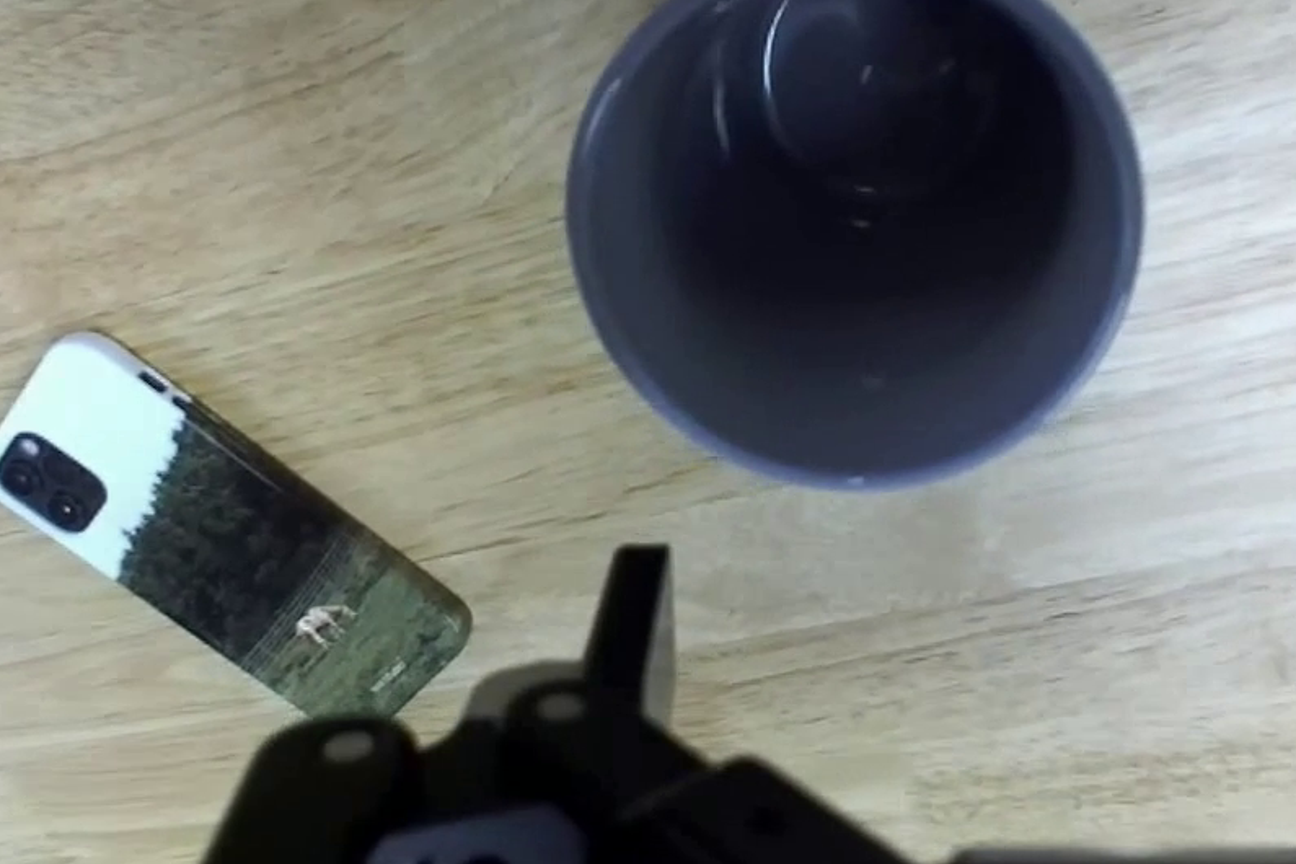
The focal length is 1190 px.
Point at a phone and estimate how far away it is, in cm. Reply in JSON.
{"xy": [127, 473], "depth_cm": 36.4}
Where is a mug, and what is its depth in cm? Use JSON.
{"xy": [859, 204], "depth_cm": 30.1}
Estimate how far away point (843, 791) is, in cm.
40.7
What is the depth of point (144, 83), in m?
0.312
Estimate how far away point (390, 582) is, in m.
0.375
